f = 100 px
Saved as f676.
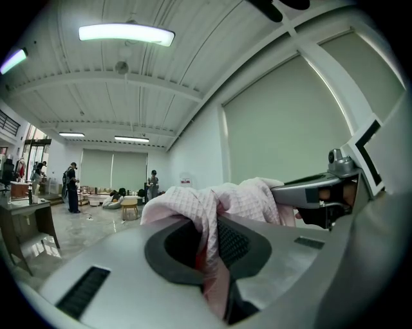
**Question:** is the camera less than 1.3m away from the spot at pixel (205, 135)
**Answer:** No.

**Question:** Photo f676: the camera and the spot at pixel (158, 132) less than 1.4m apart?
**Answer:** No.

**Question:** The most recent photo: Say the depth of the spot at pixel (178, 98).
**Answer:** Looks like 1.93m.

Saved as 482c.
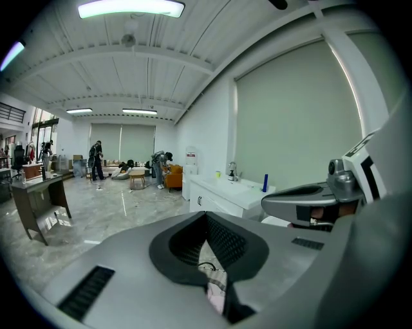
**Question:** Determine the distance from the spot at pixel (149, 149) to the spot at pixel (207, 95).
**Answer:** I'd say 3.70m.

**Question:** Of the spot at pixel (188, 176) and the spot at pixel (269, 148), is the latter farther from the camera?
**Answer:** No.

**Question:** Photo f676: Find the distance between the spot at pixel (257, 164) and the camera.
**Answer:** I'd say 1.16m.

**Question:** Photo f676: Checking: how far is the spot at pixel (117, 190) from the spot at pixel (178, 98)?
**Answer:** Just about 4.63m.

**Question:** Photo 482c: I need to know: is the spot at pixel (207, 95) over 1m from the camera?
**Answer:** Yes.

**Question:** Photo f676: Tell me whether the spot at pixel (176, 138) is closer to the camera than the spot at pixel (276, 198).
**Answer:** No.

